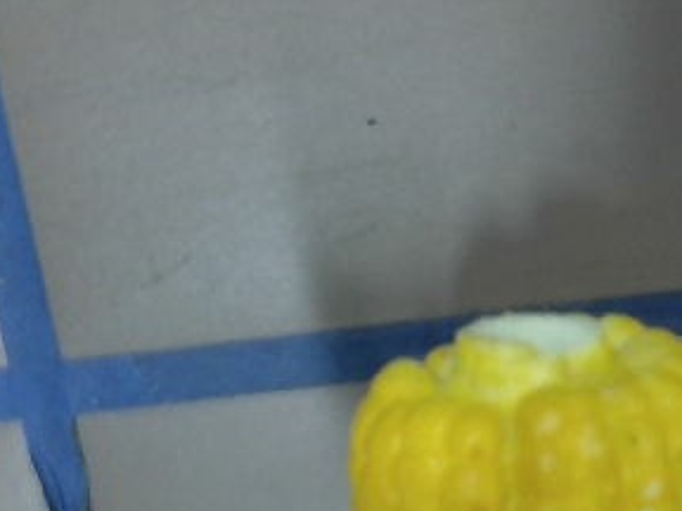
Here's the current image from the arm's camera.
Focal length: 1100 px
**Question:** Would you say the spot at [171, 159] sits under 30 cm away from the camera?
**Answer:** yes

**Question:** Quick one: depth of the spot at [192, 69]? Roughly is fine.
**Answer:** 19 cm

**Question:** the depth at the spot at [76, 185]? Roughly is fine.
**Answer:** 19 cm

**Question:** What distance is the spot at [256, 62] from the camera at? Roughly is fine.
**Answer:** 18 cm

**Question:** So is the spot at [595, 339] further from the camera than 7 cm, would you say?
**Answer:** yes

